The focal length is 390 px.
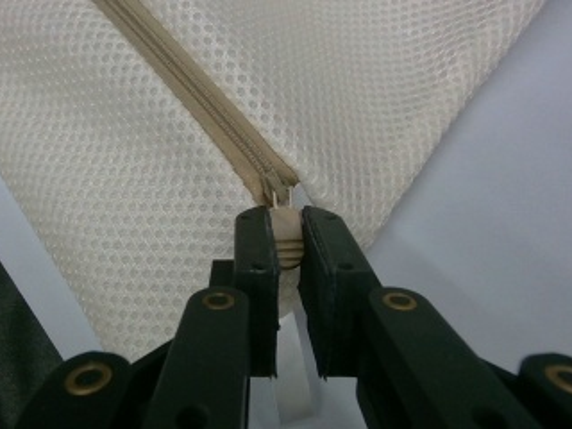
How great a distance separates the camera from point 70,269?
102 mm

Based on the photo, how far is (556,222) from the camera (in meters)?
0.144

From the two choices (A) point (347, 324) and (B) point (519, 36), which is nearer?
(A) point (347, 324)

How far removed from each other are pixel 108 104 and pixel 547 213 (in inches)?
5.97

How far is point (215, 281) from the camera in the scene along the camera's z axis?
2.97 inches

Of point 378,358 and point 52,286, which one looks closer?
point 378,358

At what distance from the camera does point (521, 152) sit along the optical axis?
0.150 m

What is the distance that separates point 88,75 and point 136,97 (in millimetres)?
19

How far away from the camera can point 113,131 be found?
10.9 centimetres

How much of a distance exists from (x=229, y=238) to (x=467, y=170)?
0.100 metres

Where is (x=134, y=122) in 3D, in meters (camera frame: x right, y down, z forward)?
(-0.043, -0.026, 0.107)

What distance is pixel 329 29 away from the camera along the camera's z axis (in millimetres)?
158

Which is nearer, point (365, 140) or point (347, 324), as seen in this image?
point (347, 324)

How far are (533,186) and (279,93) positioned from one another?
0.330 ft

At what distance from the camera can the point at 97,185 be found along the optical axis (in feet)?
0.348

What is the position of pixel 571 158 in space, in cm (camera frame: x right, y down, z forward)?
(10.2, -2.0, 14.9)

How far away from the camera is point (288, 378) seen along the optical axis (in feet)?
0.312

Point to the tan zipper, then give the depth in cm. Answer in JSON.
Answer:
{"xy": [197, 99], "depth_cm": 10.3}
